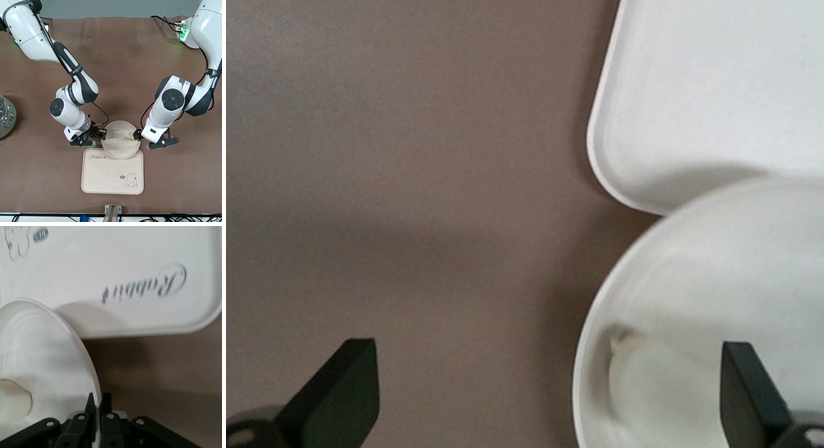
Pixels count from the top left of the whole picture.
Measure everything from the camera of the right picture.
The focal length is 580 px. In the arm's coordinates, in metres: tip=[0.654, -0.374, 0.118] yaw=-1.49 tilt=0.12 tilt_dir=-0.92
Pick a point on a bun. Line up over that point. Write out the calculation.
Bun: pixel (648, 390)
Going straight down, the gripper lands at: (538, 278)
Error right in the picture ≈ 0.052 m
Error up in the picture ≈ -0.053 m
Picture right, in the arm's axes = (cos(yaw), sin(yaw)) = (cos(-1.49), sin(-1.49)) = (0.081, -0.997)
Picture up, in the arm's axes = (-sin(yaw), cos(yaw)) = (0.997, 0.081)
Move = error right × picture right + error up × picture up = 0.052 × (0.081, -0.997) + (-0.053) × (0.997, 0.081) = (-0.049, -0.056) m
Target = tip + move = (0.654, -0.374) + (-0.049, -0.056) = (0.605, -0.430) m
Distance to move = √((-0.049)² + (-0.056)²) = 0.074 m
Lined up before the move (within 0.02 m)? 0.074 ≥ 0.02, so no
